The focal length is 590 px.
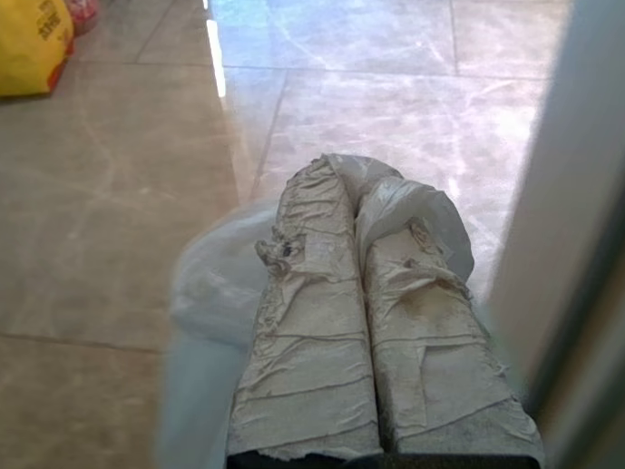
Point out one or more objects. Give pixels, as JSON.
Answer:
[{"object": "trash bag", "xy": [223, 281]}]

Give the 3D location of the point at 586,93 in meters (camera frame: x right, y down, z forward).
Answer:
(0.194, -0.100, 0.417)

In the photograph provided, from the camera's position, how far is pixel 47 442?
0.815 m

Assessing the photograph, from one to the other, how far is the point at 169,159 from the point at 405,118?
529 mm

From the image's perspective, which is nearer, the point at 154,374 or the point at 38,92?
the point at 154,374

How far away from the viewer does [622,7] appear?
36.0 centimetres

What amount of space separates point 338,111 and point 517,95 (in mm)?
423

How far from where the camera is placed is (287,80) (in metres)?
1.435

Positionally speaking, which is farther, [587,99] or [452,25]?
[452,25]

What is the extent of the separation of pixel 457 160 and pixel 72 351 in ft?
2.658

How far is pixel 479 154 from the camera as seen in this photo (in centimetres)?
122.7

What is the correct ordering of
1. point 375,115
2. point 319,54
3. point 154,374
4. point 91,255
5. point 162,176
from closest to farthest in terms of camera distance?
1. point 154,374
2. point 91,255
3. point 162,176
4. point 375,115
5. point 319,54

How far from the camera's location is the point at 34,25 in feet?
4.347

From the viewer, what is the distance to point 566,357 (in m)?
0.472

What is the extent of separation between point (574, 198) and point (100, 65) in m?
1.368

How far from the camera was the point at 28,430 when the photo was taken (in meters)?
0.828

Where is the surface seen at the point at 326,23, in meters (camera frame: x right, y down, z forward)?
(0.037, -0.595, 1.632)

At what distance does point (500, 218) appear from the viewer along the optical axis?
1.103m
